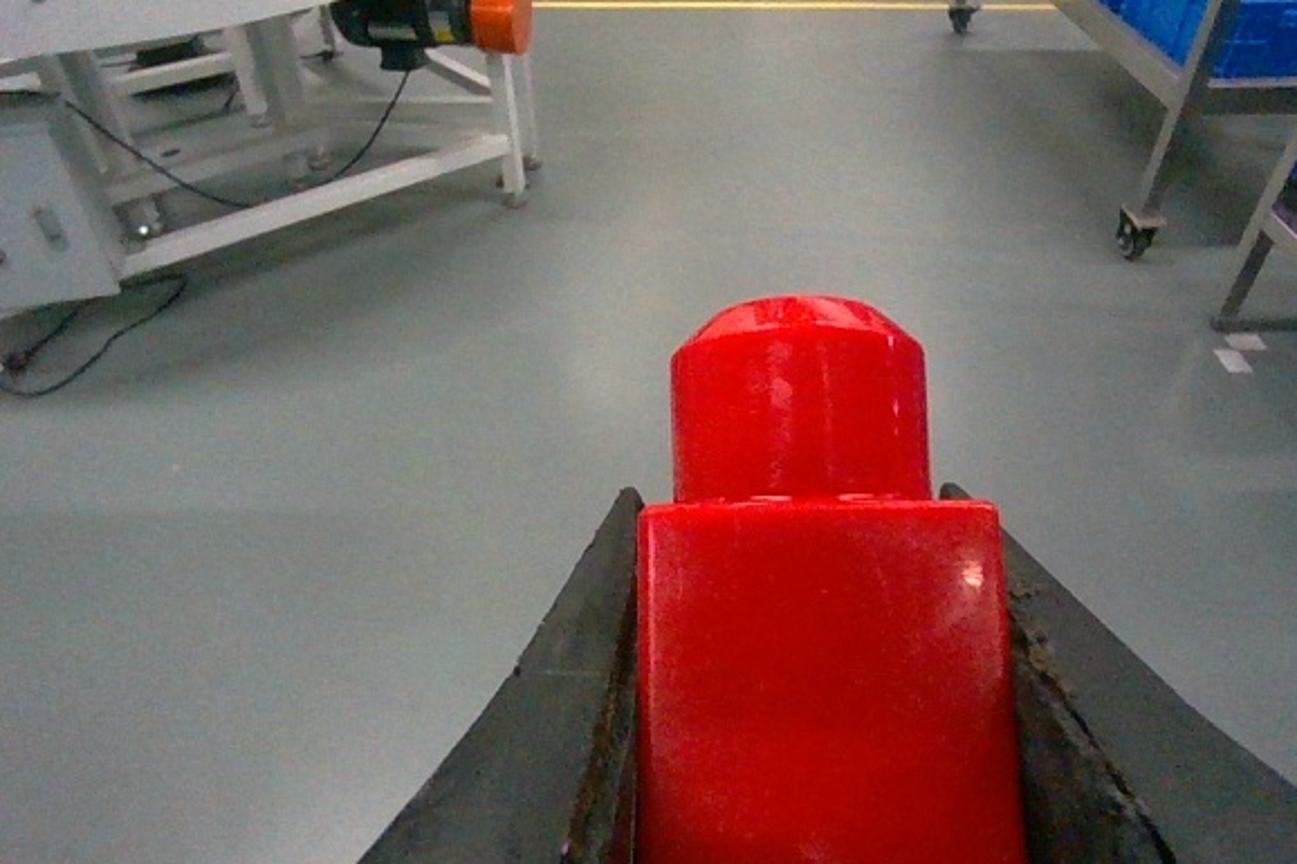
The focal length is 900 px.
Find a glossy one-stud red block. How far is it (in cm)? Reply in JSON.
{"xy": [829, 759], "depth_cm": 7.3}
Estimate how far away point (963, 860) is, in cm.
7.4
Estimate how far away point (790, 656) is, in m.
0.074
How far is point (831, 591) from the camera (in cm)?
7.5
